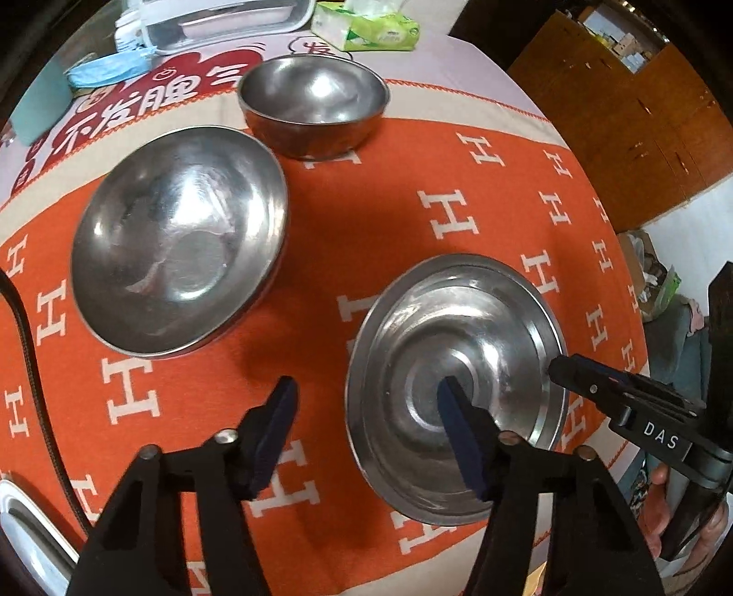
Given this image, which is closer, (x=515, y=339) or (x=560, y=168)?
(x=515, y=339)

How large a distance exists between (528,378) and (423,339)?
0.081 metres

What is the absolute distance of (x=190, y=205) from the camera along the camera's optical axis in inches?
4.78

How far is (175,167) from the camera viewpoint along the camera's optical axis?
108mm

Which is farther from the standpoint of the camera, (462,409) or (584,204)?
(584,204)

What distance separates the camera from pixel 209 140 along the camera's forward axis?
0.109 meters

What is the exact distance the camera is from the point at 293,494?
141 mm

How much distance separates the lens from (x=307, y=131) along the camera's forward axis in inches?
5.62

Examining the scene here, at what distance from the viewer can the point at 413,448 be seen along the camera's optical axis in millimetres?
155

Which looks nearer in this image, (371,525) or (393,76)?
(371,525)

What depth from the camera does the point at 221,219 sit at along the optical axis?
0.127 metres

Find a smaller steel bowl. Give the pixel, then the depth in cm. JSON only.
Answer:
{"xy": [314, 103], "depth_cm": 17.6}

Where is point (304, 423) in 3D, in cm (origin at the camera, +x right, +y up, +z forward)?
(-3.5, -6.6, 15.4)

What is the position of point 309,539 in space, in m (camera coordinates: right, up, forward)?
(-0.035, -0.147, 0.134)

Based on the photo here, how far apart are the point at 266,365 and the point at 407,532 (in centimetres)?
15.0

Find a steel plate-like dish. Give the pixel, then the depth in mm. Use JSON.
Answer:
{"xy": [416, 366], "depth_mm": 171}

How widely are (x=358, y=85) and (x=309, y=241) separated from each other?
13.5 cm

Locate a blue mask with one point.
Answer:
(106, 68)

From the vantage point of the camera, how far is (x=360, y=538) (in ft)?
0.466

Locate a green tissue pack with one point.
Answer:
(366, 27)

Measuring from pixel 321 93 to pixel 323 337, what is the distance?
0.619 feet
